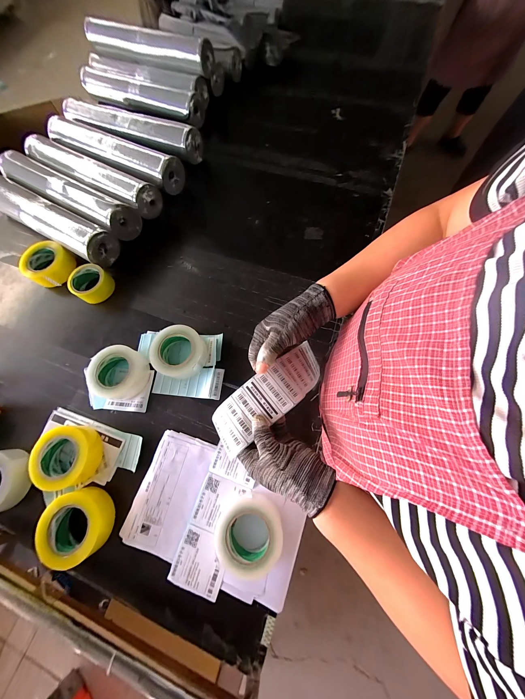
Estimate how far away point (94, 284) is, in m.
0.614
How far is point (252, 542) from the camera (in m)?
0.404
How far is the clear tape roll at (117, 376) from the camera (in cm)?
55.6
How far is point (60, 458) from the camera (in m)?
0.477
